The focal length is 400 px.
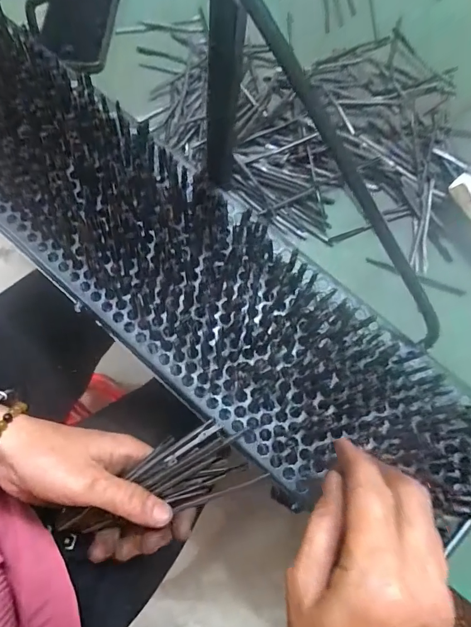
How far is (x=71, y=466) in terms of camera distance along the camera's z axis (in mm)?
222

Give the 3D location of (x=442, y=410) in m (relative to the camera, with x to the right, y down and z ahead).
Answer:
(0.139, 0.069, 0.288)

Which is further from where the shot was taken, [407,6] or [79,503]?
[407,6]

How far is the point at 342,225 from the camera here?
0.434m

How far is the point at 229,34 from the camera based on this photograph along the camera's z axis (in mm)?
241

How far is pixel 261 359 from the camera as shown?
29.3 cm

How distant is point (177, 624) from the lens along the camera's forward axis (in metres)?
0.776

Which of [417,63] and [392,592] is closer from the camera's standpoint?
[392,592]

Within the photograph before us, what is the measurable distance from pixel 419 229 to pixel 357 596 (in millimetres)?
364

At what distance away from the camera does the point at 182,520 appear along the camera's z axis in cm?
24.0

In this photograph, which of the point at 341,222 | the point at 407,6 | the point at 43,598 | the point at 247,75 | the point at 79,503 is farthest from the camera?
the point at 407,6

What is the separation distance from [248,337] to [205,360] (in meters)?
0.036

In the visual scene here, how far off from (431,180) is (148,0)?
16.35 inches

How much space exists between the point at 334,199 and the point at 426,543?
13.56 inches

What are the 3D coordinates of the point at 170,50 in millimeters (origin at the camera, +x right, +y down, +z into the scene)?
(-78, -285, 489)

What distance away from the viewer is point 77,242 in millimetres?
311

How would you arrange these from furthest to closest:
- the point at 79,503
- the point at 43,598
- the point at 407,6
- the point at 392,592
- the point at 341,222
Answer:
the point at 407,6, the point at 341,222, the point at 43,598, the point at 79,503, the point at 392,592

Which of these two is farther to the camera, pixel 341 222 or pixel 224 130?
pixel 341 222

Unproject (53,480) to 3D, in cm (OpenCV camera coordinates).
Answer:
(-10.8, 9.9, 21.7)

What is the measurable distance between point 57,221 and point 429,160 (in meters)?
0.369

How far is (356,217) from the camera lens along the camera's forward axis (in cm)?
44.0

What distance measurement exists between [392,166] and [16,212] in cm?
36.0

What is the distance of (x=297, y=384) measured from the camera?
29.1 centimetres
